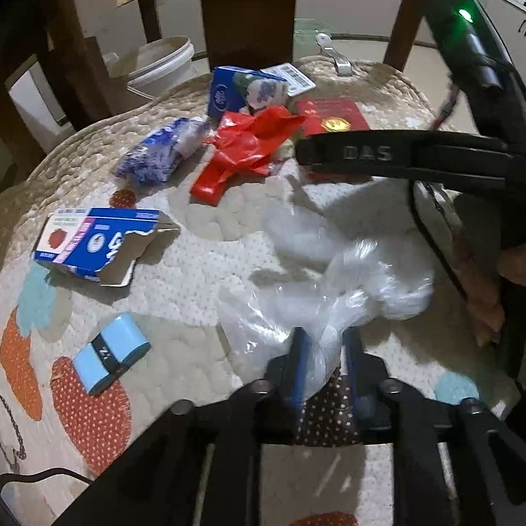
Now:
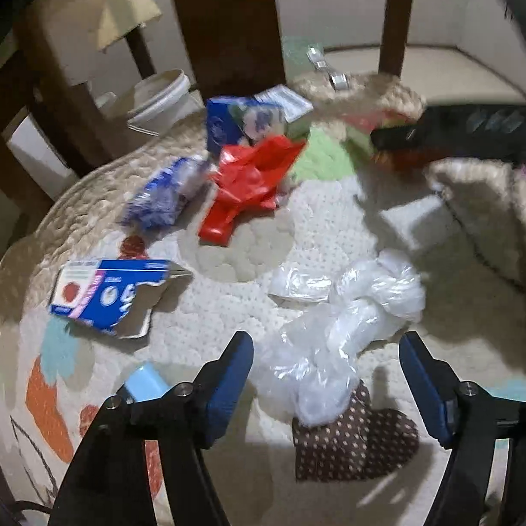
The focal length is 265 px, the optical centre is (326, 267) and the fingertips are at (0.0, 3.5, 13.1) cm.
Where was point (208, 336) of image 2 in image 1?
[189, 290]
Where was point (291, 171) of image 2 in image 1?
[287, 142]
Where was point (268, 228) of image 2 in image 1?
[258, 193]
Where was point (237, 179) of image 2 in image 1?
[233, 143]
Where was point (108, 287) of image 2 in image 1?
[96, 234]
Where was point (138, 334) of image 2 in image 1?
[120, 284]
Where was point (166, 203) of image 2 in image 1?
[162, 160]
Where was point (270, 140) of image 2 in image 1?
[271, 110]
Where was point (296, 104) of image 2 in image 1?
[299, 81]
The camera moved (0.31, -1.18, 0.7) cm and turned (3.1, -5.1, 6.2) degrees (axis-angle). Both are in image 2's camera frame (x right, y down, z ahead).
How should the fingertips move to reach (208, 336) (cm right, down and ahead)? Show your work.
In image 1: (189, 290)
Lens distortion: too large to triangulate
Depth ≈ 15.5 cm
Right of the camera ≈ -7.6 cm
Down from the camera ≈ 4.4 cm
Offset = (right, down, depth) − fingertips = (-7.6, 4.4, 15.5) − (0.0, 3.5, 13.1) = (-7.6, 0.9, 2.4) cm
Is that point where the fingertips would close? no
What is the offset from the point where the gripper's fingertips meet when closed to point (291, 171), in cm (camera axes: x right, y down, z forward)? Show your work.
In image 1: (287, 142)
Lens distortion: too large to triangulate
Depth ≈ 21.5 cm
Right of the camera ≈ -3.0 cm
Down from the camera ≈ -8.2 cm
Offset = (right, down, depth) − fingertips = (-3.0, -8.2, 21.5) − (0.0, 3.5, 13.1) = (-3.0, -11.7, 8.4) cm
Is that point where the fingertips would close? no
